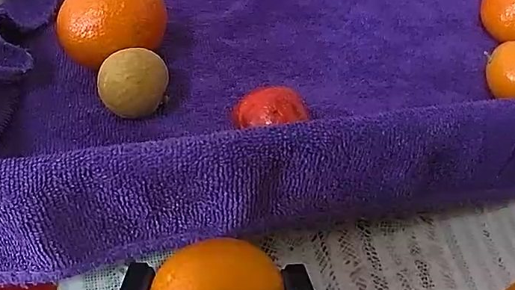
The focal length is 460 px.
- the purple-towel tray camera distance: 11 centimetres.
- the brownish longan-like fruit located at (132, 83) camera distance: 15 centimetres.
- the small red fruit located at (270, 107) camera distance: 14 centimetres.
